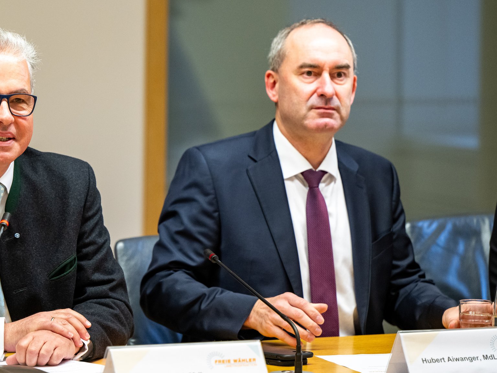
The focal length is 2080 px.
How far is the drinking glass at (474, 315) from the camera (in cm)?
341.1
